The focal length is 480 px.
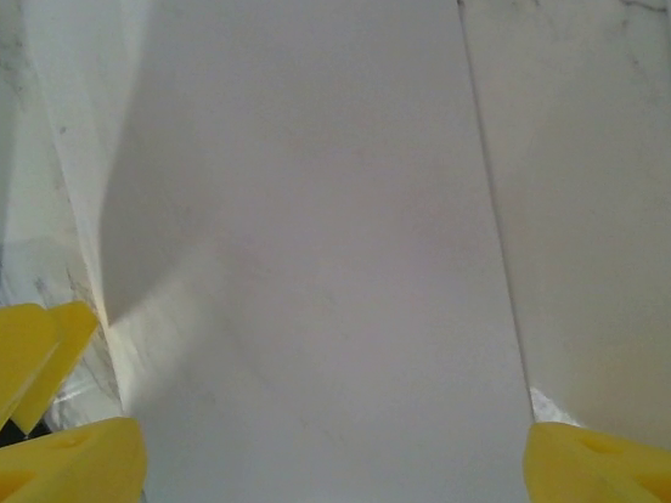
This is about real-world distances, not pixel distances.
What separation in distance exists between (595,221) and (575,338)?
0.024 meters

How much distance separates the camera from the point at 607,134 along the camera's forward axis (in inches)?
3.39

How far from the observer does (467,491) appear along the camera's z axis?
119 millimetres

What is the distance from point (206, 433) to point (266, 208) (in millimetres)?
107

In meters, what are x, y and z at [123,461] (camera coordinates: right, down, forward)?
(-0.038, 0.038, 0.085)

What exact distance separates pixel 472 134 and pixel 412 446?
0.082 metres

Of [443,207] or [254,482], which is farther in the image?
[254,482]

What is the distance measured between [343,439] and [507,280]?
0.074m

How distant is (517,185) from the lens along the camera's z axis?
9.8 cm

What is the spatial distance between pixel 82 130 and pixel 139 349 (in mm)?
103

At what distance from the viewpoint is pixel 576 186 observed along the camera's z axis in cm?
9.1

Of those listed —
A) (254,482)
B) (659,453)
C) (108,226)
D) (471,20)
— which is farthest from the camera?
(108,226)

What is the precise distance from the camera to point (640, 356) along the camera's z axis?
0.293ft

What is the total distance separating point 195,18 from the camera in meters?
0.151

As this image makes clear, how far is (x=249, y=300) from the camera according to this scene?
0.161 meters

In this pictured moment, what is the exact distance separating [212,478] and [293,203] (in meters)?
0.133

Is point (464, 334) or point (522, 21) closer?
point (522, 21)

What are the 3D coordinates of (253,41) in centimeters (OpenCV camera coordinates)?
(-2.3, -6.0, 13.7)

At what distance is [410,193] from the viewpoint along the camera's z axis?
11.4 centimetres

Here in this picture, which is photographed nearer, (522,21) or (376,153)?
(522,21)

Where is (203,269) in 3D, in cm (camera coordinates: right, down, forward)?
(-4.8, 0.6, 17.5)

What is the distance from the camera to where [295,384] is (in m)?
0.154

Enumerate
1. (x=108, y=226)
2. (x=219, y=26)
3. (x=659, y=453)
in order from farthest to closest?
(x=108, y=226), (x=219, y=26), (x=659, y=453)
